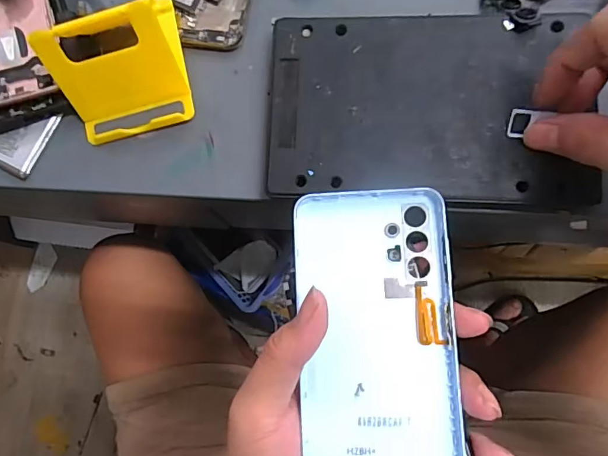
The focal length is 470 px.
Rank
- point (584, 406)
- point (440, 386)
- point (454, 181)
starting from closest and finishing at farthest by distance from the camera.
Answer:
point (440, 386)
point (454, 181)
point (584, 406)

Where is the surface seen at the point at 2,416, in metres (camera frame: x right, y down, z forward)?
(-0.644, 0.403, 0.957)

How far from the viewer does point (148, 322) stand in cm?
49.7

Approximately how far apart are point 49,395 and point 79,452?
13.4 centimetres

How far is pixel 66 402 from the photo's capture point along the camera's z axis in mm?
974

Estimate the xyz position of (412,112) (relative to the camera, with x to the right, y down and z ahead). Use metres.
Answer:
(0.060, -0.065, 0.272)

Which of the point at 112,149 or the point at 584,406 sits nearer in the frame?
the point at 112,149

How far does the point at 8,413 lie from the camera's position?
0.956 meters

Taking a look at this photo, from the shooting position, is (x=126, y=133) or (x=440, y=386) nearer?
(x=440, y=386)

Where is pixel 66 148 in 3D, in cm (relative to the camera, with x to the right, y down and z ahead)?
(-15.1, -5.0, 29.0)

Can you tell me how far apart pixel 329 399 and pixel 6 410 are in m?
1.019

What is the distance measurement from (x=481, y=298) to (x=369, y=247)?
2.645 ft

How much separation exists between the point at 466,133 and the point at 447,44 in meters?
0.054

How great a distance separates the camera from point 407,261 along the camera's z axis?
245mm

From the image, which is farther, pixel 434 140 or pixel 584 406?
pixel 584 406

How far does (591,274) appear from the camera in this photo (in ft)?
2.557

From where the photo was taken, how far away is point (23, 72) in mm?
278

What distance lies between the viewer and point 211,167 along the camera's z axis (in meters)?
0.289

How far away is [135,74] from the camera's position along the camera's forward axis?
0.269m

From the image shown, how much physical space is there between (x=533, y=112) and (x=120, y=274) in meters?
0.420

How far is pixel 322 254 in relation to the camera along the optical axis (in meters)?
0.245

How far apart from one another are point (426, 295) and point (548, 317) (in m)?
0.480

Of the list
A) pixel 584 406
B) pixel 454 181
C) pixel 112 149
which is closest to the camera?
pixel 454 181
